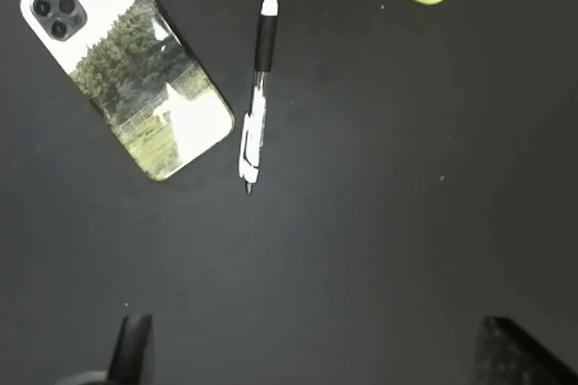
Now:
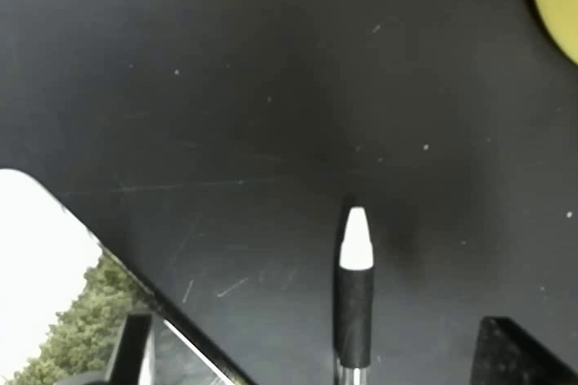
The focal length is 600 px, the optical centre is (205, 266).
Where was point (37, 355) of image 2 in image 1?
[105, 37]
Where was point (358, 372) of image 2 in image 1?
[263, 74]
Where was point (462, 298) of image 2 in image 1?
[322, 46]
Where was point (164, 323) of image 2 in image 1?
[170, 30]
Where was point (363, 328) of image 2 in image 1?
[268, 50]
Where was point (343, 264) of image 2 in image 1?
[262, 12]
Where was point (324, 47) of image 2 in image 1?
out of view
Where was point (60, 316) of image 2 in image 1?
[119, 17]
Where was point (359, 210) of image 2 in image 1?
out of view
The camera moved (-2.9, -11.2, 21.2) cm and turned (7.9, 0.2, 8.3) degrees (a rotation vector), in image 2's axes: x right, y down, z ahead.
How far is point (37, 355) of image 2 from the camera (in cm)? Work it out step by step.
In image 1: (105, 37)
Lens distortion: small
With the camera's turn undone = (105, 37) rotated by (-7.9, -0.2, -8.3) degrees = (82, 143)
Disparity in y = 143 - 355 = -212 px
Pixels from centre = 143 - 266 = -123 px
Depth = (focal length * move down - pixels from centre * move ahead) / disparity = (600 * (-11.2) - (-123) * 21.2) / (-212) = (-6720 - (-2607.6)) / (-212) = -4112.4 / (-212) = 19.4 cm
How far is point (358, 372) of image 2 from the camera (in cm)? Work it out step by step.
In image 1: (263, 74)
Lens distortion: small
With the camera's turn undone = (263, 74) rotated by (-7.9, -0.2, -8.3) degrees = (237, 156)
Disparity in y = 156 - 372 = -216 px
Pixels from centre = 156 - 266 = -110 px
Depth = (focal length * move down - pixels from centre * move ahead) / disparity = (600 * (-11.2) - (-110) * 21.2) / (-216) = (-6720 - (-2332)) / (-216) = -4388 / (-216) = 20.3 cm
